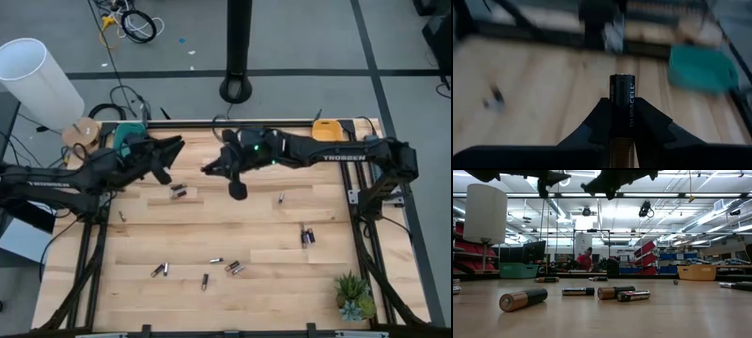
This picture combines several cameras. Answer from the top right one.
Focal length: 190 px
[request] Width of the teal tray at (703, 68) please. Give it in centimeters.
[reply] Just about 16.1 centimetres.
